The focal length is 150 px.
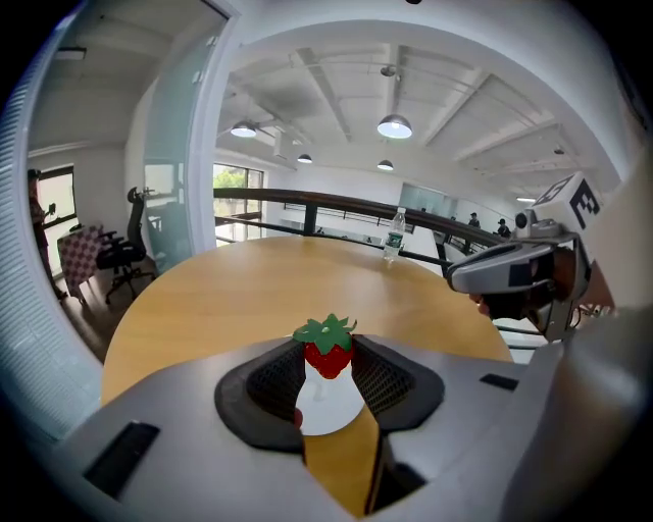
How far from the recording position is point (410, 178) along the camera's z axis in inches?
199.95

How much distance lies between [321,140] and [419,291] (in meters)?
6.774

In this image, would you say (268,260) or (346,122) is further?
(346,122)

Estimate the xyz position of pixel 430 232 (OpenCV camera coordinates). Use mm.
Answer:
(3392, -913, 4546)

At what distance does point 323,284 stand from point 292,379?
1.118ft

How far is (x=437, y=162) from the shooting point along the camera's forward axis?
4.530 m

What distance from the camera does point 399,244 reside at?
24.03 inches

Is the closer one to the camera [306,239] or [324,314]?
[324,314]

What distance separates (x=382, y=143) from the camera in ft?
15.633

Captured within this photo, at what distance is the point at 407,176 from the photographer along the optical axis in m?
5.075

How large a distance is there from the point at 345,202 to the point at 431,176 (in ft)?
20.712

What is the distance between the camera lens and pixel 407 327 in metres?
0.292

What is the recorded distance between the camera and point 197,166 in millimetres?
684

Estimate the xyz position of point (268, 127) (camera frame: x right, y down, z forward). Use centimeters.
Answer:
(-148.9, -334.0, 302.3)

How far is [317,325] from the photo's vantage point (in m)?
0.099

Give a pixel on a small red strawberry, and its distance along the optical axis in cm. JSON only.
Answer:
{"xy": [329, 350], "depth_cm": 8.9}

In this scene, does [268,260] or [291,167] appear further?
[291,167]

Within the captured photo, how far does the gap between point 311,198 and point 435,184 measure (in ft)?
21.135
